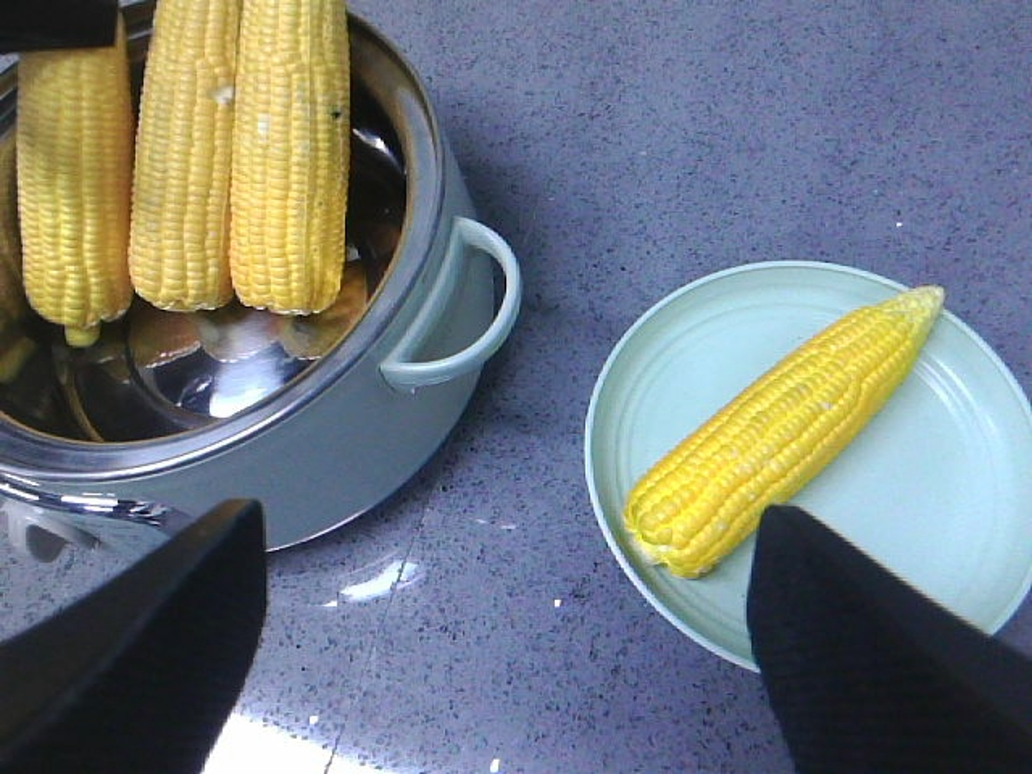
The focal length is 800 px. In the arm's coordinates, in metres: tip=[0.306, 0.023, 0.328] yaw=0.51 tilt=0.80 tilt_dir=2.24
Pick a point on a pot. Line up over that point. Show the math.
Pot: pixel (307, 418)
Spot straight below the gripper: (595, 670)
Error right in the image ~ -0.097 m
Error up in the image ~ 0.077 m
Image right, in the arm's axes = (cos(yaw), sin(yaw)) = (cos(0.51), sin(0.51)) = (0.873, 0.488)
Image up, in the arm's axes = (-sin(yaw), cos(yaw)) = (-0.488, 0.873)
Move = error right * image right + error up * image up = -0.097 * (0.873, 0.488) + 0.077 * (-0.488, 0.873) = (-0.122, 0.020) m
Target = tip + move = (0.306, 0.023) + (-0.122, 0.020) = (0.184, 0.043) m
Length of the move = sqrt((-0.122)**2 + 0.020**2) = 0.124 m
Lined up already (within 0.02 m)? 0.124 >= 0.02, so no
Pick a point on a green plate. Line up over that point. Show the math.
Green plate: pixel (929, 491)
Spot straight below the gripper: (595, 670)
Error right in the image ~ 0.153 m
Error up in the image ~ 0.076 m
Image right, in the arm's axes = (cos(yaw), sin(yaw)) = (cos(0.51), sin(0.51)) = (0.873, 0.488)
Image up, in the arm's axes = (-sin(yaw), cos(yaw)) = (-0.488, 0.873)
Move = error right * image right + error up * image up = 0.153 * (0.873, 0.488) + 0.076 * (-0.488, 0.873) = (0.096, 0.141) m
Target = tip + move = (0.306, 0.023) + (0.096, 0.141) = (0.402, 0.164) m
Length of the move = sqrt(0.096**2 + 0.141**2) = 0.171 m
Lined up already (within 0.02 m)? 0.171 >= 0.02, so no
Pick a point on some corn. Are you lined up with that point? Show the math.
Corn: pixel (700, 500)
Spot straight below the gripper: (595, 670)
Error right in the image ~ 0.048 m
Error up in the image ~ 0.063 m
Image right, in the arm's axes = (cos(yaw), sin(yaw)) = (cos(0.51), sin(0.51)) = (0.873, 0.488)
Image up, in the arm's axes = (-sin(yaw), cos(yaw)) = (-0.488, 0.873)
Move = error right * image right + error up * image up = 0.048 * (0.873, 0.488) + 0.063 * (-0.488, 0.873) = (0.011, 0.078) m
Target = tip + move = (0.306, 0.023) + (0.011, 0.078) = (0.317, 0.101) m
Length of the move = sqrt(0.011**2 + 0.078**2) = 0.079 m
Lined up (within 0.02 m)? 0.079 >= 0.02, so no
